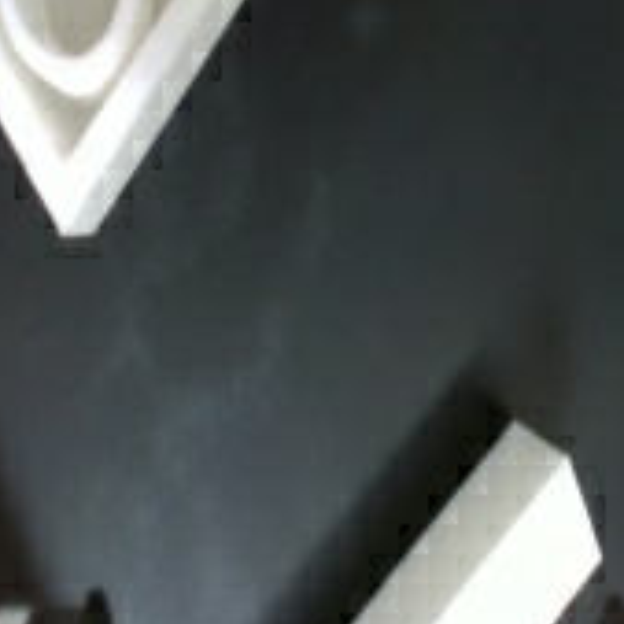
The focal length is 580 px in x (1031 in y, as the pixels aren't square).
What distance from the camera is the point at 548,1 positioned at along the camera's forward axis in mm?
181

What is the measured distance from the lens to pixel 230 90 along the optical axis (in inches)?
6.57

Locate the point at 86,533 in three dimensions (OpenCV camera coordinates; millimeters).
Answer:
(-64, 35, 165)

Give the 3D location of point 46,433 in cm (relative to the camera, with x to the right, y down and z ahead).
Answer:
(-7.4, 1.9, 16.3)

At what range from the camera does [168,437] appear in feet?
0.55

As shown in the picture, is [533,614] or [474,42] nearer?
[533,614]

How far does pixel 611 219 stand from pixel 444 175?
0.06m

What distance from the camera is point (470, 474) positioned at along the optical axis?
0.18 meters

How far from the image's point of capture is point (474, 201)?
0.18 metres

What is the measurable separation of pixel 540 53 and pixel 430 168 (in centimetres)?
4.1

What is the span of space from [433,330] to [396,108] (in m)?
0.04

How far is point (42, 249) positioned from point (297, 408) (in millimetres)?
75

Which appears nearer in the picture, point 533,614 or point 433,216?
point 533,614

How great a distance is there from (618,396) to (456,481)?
0.06m

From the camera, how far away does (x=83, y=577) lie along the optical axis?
0.17m

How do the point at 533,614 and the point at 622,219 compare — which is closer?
the point at 533,614

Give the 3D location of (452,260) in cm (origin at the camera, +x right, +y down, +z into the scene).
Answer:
(4.3, -0.9, 17.9)

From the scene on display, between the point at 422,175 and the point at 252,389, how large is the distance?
6.3 centimetres

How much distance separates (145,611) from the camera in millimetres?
169

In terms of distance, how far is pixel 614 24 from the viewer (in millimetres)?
185

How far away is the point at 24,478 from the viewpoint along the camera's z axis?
0.16m
